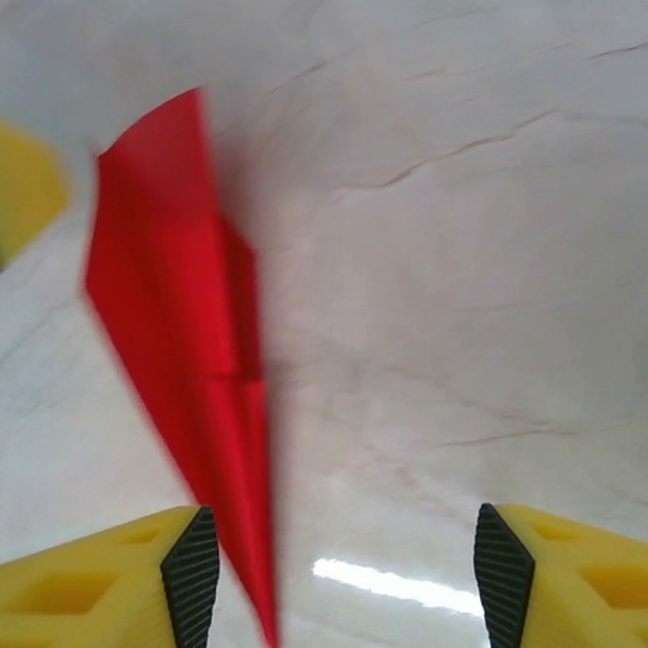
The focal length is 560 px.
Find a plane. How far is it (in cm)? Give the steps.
Position in the image: (195, 380)
Edge pixels: (122, 132), (276, 589)
Span in the image = √((276 − 122)² + (589 − 132)²) = 482 px
True span ≈ 17.3 cm
Distance from the camera = focal length × true span ÷ span in the image = 560 × 17.3 ÷ 482 = 20.1 cm
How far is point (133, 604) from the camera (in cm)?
6.1
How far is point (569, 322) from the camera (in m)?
0.14
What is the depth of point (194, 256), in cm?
19.3
